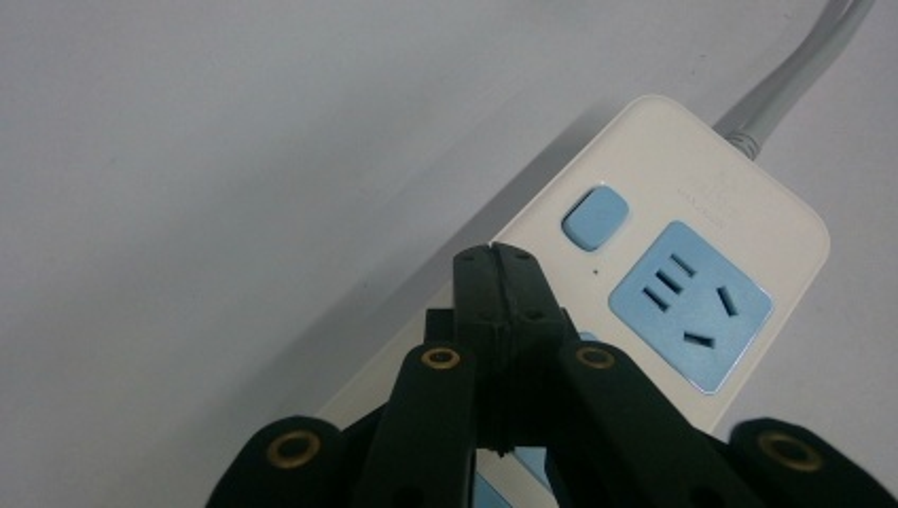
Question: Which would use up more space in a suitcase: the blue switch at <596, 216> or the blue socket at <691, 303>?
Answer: the blue socket

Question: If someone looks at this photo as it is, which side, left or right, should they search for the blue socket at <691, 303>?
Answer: right

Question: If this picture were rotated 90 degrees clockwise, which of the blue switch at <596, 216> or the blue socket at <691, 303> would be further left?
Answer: the blue socket

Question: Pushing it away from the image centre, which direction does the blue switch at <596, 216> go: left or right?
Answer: right

